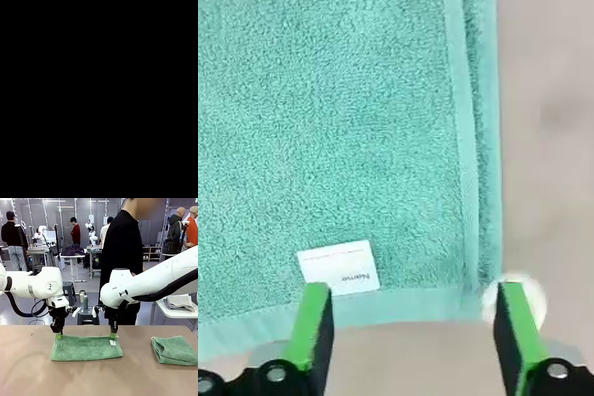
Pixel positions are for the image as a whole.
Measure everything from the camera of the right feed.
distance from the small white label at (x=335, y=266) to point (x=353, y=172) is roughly five centimetres
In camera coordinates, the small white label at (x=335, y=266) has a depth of twenty-two centimetres.
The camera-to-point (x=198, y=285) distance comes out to twenty-two centimetres.
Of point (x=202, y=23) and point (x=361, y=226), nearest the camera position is point (x=202, y=23).
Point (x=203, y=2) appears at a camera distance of eighteen centimetres.
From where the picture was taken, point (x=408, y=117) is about twenty centimetres away.
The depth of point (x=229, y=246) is twenty-one centimetres.
